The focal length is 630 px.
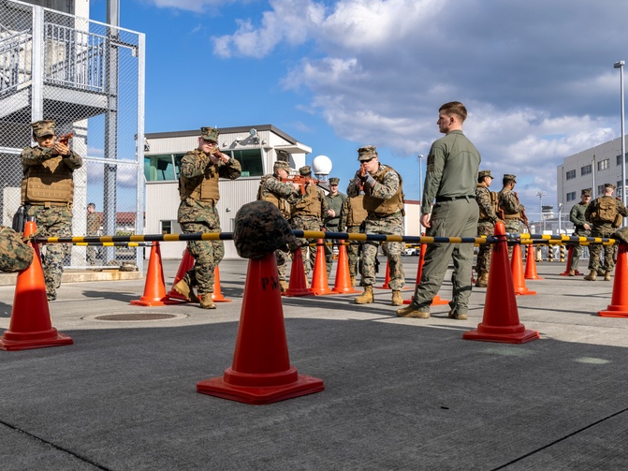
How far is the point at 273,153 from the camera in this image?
32.2m

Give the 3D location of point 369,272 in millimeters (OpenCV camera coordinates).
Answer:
(741, 497, 8366)

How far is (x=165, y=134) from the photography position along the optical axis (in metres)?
36.3

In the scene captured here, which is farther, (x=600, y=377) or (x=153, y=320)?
(x=153, y=320)

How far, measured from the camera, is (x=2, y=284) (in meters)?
13.2

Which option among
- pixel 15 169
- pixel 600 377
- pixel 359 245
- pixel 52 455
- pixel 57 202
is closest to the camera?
pixel 52 455

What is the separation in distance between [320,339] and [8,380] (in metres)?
2.22

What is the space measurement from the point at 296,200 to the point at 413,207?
46.4 meters

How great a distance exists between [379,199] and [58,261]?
4.28 metres

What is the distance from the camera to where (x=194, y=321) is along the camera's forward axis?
6.50 m

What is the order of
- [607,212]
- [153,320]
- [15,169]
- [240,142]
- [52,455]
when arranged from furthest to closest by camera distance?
[240,142] → [15,169] → [607,212] → [153,320] → [52,455]

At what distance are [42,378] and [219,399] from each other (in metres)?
1.23

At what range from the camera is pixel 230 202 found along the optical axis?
113 feet

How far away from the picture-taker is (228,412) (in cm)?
307

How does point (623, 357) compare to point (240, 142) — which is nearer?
point (623, 357)

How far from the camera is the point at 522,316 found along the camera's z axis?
6523 mm

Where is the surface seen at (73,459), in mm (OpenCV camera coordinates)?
(-888, 831, 2463)

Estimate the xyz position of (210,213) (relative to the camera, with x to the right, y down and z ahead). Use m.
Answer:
(-1.27, -0.27, 7.93)

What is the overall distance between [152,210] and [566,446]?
1412 inches

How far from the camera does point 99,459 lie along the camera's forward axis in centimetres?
245

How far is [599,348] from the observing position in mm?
4488

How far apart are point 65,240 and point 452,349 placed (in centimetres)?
382

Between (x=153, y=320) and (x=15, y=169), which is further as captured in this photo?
(x=15, y=169)
